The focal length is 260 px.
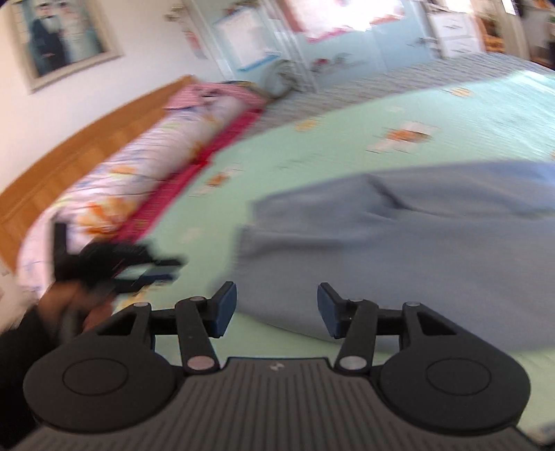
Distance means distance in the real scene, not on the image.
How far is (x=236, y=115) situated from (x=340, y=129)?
31.63 inches

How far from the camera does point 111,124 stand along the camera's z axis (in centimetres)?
107.0

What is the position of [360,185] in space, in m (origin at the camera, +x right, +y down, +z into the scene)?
(0.134, -0.067, 0.410)

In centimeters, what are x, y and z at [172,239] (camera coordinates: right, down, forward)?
(-26.9, 3.4, 61.0)

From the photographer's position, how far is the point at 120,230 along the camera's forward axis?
683mm

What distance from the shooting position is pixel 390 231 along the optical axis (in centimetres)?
31.2

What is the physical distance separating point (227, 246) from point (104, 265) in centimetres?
26.0

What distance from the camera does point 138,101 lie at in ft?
4.02

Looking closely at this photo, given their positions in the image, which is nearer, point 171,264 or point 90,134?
point 171,264

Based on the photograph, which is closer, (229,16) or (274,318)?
(274,318)

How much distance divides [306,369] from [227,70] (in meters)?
2.72

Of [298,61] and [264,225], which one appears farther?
[298,61]

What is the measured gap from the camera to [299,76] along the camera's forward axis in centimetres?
210.3

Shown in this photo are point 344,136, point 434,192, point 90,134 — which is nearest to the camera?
point 434,192

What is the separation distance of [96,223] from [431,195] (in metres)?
0.79

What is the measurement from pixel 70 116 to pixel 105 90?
30.4 cm

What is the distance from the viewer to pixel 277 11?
170.4 cm

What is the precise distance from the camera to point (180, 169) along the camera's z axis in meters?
0.94

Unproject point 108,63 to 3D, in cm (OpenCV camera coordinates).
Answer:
(-108.6, -102.9, 111.6)

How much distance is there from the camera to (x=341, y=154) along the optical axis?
0.57 meters

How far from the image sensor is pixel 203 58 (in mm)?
1913

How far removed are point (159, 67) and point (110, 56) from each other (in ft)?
1.34

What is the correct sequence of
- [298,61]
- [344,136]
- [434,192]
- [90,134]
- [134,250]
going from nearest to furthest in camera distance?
[134,250] < [434,192] < [344,136] < [90,134] < [298,61]
